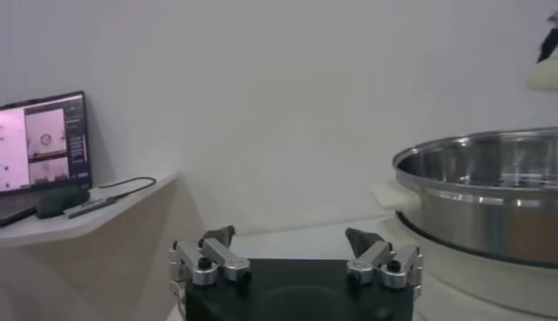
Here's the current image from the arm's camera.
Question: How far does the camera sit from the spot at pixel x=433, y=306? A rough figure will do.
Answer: About 37 cm.

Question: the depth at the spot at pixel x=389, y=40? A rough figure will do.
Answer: About 67 cm.

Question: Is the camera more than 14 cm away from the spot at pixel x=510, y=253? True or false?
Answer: True.

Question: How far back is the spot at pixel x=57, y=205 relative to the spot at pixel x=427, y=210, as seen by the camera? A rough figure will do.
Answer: About 20 cm.

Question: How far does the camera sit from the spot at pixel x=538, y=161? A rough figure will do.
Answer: About 45 cm.

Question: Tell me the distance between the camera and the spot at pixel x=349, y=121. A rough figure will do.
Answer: About 71 cm.

